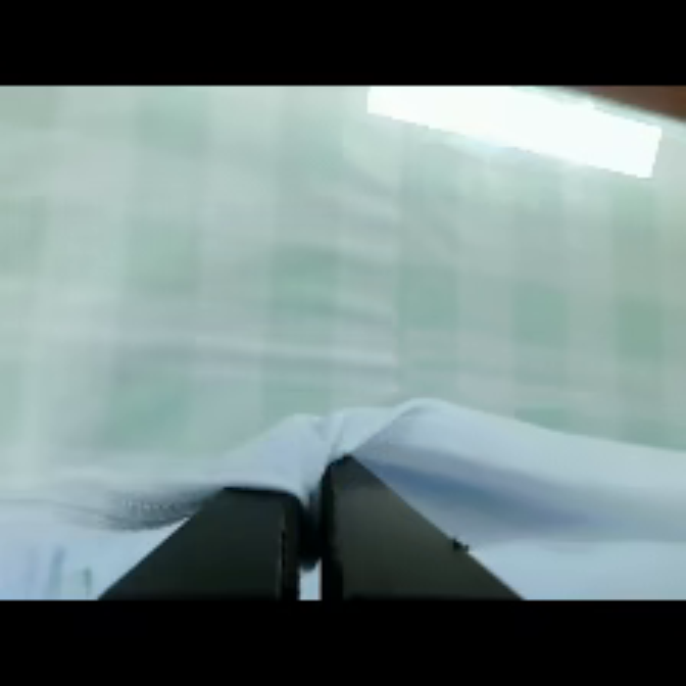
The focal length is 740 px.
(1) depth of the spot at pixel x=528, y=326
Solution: 45.4 centimetres.
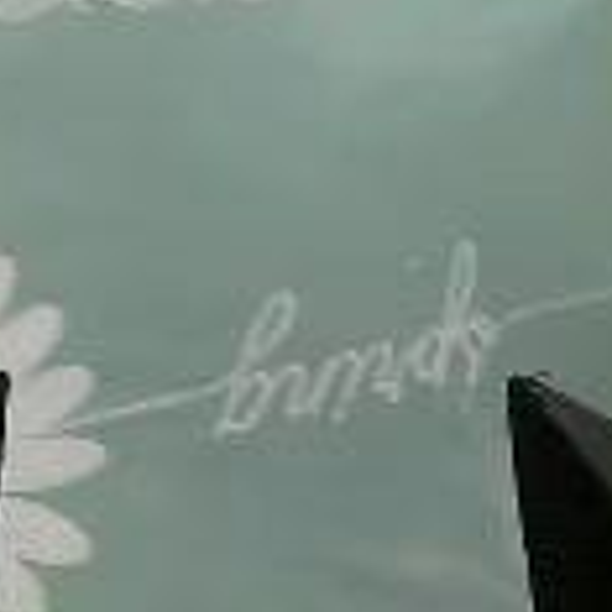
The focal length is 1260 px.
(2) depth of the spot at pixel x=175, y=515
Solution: 35.3 centimetres.
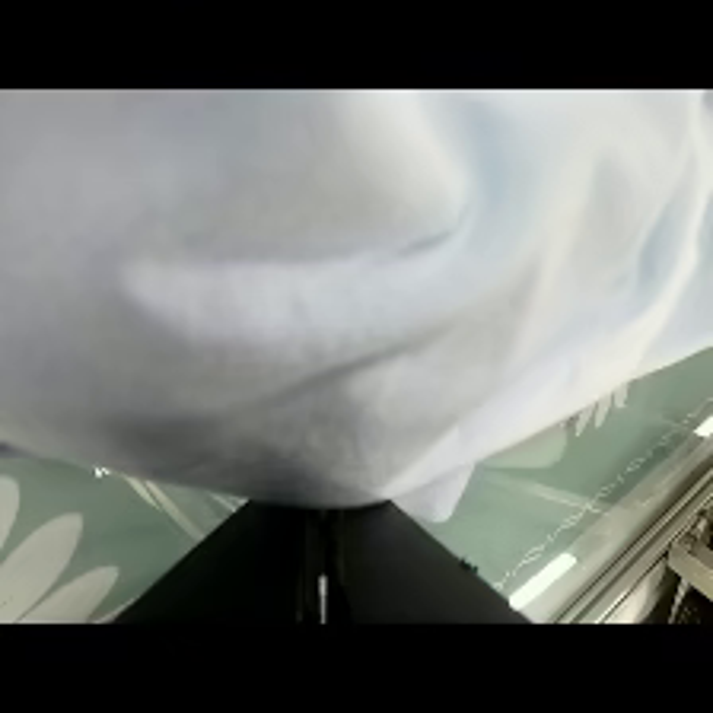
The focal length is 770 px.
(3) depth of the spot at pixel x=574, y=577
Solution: 42.5 centimetres.
